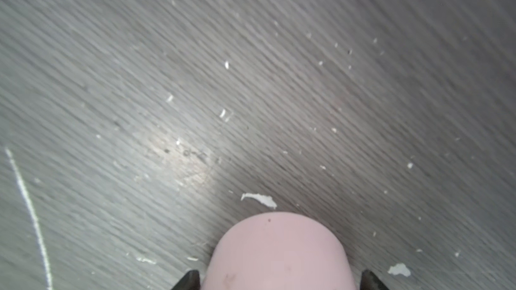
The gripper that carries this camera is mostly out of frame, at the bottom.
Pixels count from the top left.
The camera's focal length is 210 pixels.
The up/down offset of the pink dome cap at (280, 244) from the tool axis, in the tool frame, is 26 millimetres up.
